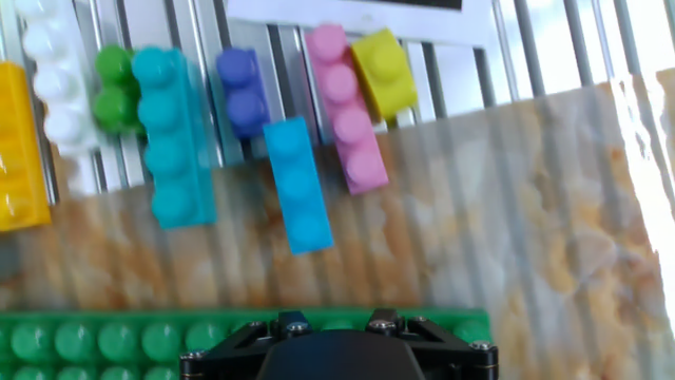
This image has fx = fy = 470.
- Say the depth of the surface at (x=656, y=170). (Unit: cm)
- 38.4 cm.
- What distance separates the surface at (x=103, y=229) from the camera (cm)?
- 38.5 cm.
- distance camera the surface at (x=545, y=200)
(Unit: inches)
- 15.1 in.
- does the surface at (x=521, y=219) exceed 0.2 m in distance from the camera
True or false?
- True.
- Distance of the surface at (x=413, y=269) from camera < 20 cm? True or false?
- False.
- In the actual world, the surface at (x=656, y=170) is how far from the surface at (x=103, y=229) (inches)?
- 17.6 in.
